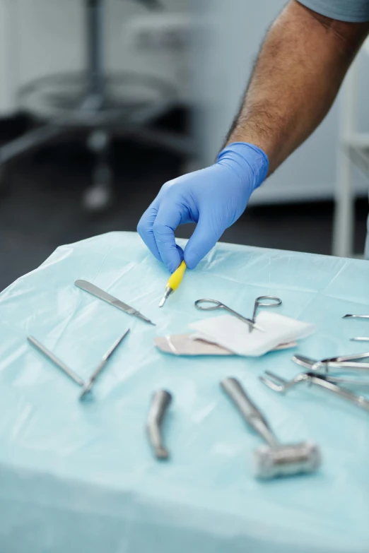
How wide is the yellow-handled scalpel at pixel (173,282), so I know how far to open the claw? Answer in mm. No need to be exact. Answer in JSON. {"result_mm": 12}
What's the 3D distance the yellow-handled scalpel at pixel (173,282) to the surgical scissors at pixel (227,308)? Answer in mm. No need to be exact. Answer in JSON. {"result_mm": 73}
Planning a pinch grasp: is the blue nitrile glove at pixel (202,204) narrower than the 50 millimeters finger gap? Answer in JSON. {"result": false}
